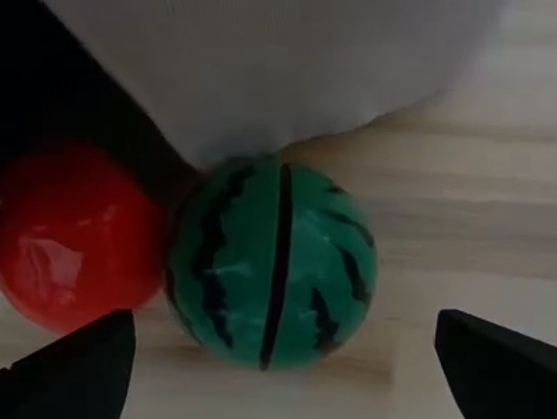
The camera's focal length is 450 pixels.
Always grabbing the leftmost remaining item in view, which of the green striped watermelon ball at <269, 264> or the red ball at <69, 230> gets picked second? The green striped watermelon ball
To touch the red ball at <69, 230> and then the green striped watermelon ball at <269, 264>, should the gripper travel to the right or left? Right
